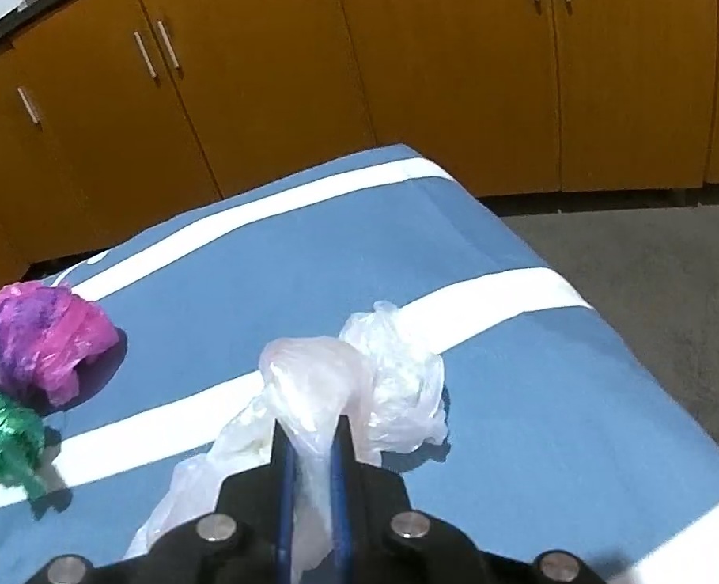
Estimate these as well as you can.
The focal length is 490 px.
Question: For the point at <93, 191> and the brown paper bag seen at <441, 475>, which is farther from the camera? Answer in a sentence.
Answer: I can't see the brown paper bag here.

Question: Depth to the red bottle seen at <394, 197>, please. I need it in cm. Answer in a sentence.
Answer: I don't see the red bottle anywhere in the frame.

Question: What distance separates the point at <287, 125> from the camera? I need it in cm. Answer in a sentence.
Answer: It's roughly 95.7 cm from the lens.

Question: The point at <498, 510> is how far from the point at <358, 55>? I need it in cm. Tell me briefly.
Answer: About 87.5 cm apart.

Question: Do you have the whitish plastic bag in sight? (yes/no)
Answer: Yes

